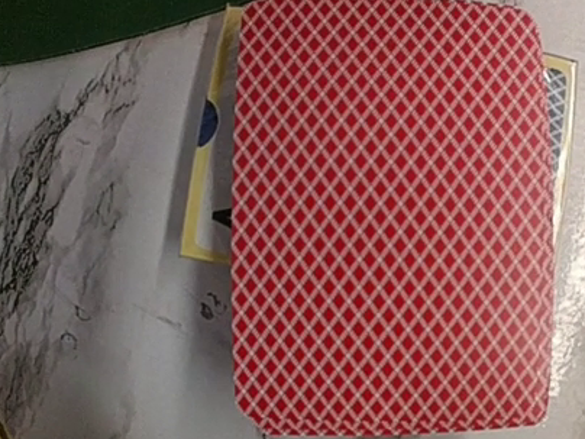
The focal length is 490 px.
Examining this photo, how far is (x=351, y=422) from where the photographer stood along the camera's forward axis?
0.302 ft

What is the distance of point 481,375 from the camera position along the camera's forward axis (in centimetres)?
8.9

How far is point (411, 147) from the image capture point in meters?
0.09

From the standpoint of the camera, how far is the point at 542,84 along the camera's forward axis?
90 millimetres

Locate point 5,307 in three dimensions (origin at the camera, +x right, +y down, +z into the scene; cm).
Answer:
(-9.9, 2.7, 14.7)

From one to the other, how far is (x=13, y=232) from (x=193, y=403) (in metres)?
0.08

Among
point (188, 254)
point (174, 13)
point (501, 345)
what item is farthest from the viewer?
point (174, 13)

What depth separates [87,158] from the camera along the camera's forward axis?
0.14 metres

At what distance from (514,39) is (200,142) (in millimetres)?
75

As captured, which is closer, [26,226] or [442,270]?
[442,270]

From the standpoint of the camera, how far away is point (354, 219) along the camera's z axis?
9.3 cm

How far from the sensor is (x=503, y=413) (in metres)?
0.09

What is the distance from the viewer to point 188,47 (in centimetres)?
14.0

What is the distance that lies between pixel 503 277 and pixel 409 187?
0.085 feet

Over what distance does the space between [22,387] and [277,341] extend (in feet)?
0.36

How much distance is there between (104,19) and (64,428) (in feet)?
0.43

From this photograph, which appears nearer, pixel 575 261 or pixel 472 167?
pixel 472 167

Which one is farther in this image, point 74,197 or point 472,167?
point 74,197

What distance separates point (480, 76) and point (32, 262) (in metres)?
0.14

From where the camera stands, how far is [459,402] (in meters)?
0.09

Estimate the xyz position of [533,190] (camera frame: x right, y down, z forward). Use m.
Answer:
(0.048, -0.006, 0.089)

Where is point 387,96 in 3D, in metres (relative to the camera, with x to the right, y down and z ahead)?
(0.018, -0.024, 0.093)

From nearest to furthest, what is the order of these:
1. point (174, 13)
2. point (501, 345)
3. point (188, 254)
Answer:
1. point (501, 345)
2. point (188, 254)
3. point (174, 13)
